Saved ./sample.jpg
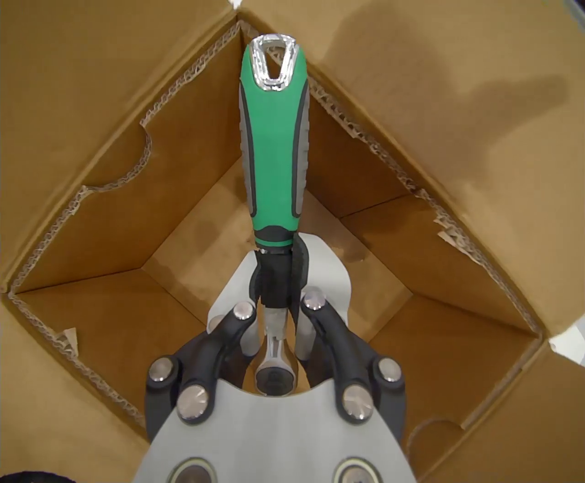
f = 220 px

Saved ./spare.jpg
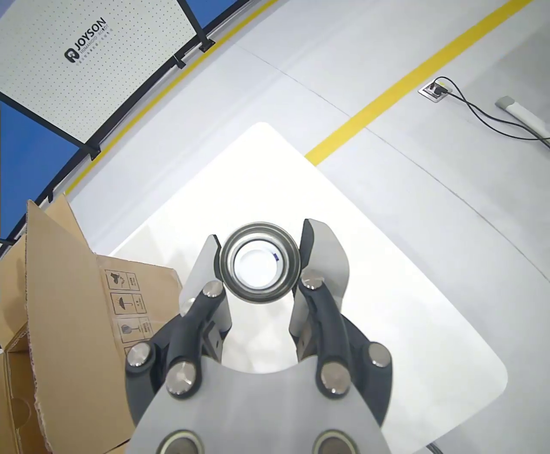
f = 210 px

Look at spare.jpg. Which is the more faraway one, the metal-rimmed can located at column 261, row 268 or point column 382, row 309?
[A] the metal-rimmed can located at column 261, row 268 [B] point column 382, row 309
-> [B] point column 382, row 309
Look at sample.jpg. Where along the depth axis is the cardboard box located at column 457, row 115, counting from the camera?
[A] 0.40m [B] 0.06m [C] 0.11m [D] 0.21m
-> [C] 0.11m
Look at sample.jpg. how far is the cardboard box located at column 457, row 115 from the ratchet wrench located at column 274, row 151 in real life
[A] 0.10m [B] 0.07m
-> [A] 0.10m
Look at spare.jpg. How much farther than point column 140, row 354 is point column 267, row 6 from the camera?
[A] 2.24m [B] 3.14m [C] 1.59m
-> [C] 1.59m
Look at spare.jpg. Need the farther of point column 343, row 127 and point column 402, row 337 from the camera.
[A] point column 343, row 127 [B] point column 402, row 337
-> [A] point column 343, row 127
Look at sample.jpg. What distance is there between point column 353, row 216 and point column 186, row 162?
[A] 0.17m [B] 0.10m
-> [A] 0.17m
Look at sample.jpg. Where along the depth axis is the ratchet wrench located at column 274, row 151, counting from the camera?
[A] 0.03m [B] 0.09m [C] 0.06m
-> [B] 0.09m
